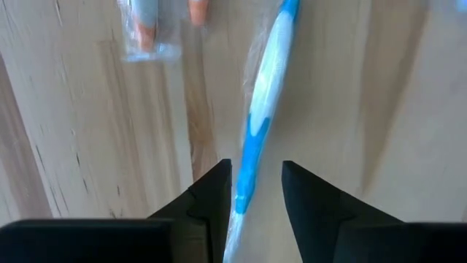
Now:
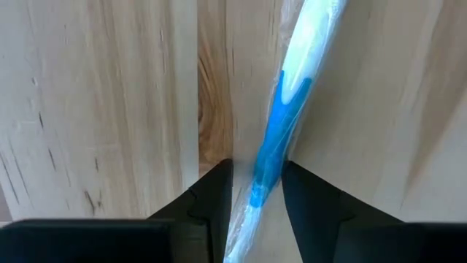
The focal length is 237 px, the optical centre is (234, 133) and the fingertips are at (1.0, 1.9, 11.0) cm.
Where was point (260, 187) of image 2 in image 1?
[242, 197]
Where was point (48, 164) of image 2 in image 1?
[83, 190]
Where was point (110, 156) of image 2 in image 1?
[127, 181]
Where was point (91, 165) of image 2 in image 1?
[114, 189]
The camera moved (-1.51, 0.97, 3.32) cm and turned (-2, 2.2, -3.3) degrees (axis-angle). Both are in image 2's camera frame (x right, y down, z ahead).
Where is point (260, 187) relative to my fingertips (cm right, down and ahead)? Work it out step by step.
Match in image 1: (242, 197)
Lens distortion: small
Without the rotation = (242, 197) rotated by (2, -2.2, 3.3) degrees = (229, 188)
Disparity in x = 229 − 260 = -31 px
Pixels from centre = 229 − 234 = -5 px
Depth = (focal length × move right − pixels from centre × move ahead) / disparity = (237 × (-1.51) − (-5) × 3.32) / (-31) = (-357.87 − (-16.6)) / (-31) = -341.27 / (-31) = 11.0 cm
Right of the camera = (x − centre x) × depth / focal length = (260 − 234) × 11.0 / 237 = 1.2 cm
Down from the camera = (y − centre y) × depth / focal length = (187 − 133) × 11.0 / 237 = 2.5 cm
From the fingertips = (right, down, depth) − fingertips = (1.2, 2.5, 11.0) − (1.0, 1.9, 11.0) = (0.2, 0.6, 0.0) cm
Between the fingers? yes
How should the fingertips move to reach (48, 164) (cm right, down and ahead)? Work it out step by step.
Match in image 1: (83, 190)
Lens distortion: small
Without the rotation = (83, 190) rotated by (2, -2.2, 3.3) degrees = (68, 173)
Disparity in x = 68 − 48 = 20 px
Pixels from centre = 68 − 234 = -166 px
Depth = (focal length × move right − pixels from centre × move ahead) / disparity = (237 × (-1.51) − (-166) × 3.32) / 20 = (-357.87 − (-551.12)) / 20 = 193.25 / 20 = 9.7 cm
Right of the camera = (x − centre x) × depth / focal length = (48 − 234) × 9.7 / 237 = -7.6 cm
Down from the camera = (y − centre y) × depth / focal length = (164 − 133) × 9.7 / 237 = 1.3 cm
From the fingertips = (right, down, depth) − fingertips = (-7.6, 1.3, 9.7) − (1.0, 1.9, 11.0) = (-8.6, -0.6, -1.3) cm
Between the fingers? no
